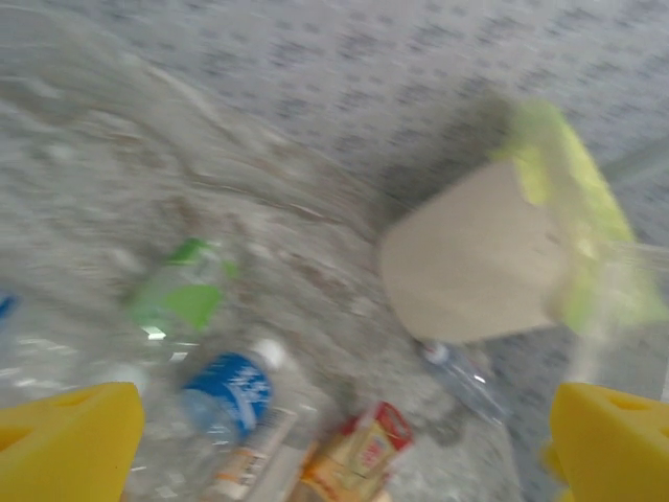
Relative to the camera, the surface at [257, 390] sits at a depth of thirty-four centimetres.
Relative to the camera, the surface at [308, 258] sits at a depth of fifty-four centimetres.
Relative to the camera, the surface at [510, 226] sits at a depth of forty-eight centimetres.
Relative to the camera, the surface at [581, 90] sits at a depth of sixty centimetres.
Relative to the camera, the surface at [161, 24] sits at a depth of forty-six centimetres.
Relative to the camera, the surface at [555, 238] sits at a depth of forty-five centimetres.
The distance between the lens and the surface at [240, 223] is forty-eight centimetres.
